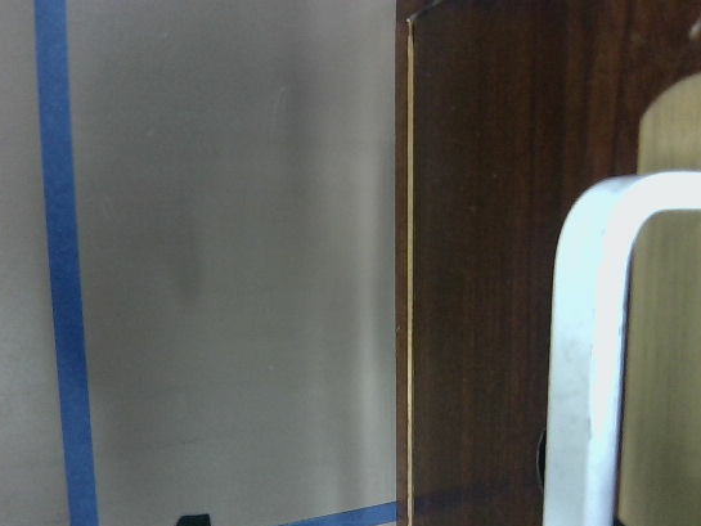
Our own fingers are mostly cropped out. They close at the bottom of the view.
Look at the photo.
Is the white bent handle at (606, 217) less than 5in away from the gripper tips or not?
yep
